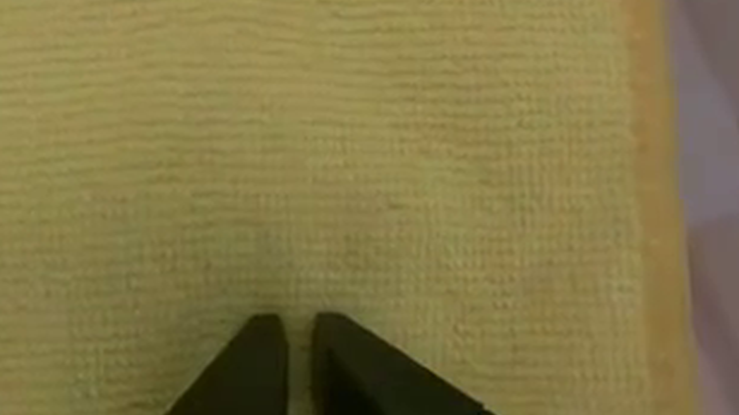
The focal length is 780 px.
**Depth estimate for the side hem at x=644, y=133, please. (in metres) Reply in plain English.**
Maybe 0.129 m.

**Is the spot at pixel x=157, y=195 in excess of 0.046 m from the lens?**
yes

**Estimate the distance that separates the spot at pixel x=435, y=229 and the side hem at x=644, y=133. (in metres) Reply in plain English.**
approx 0.037 m

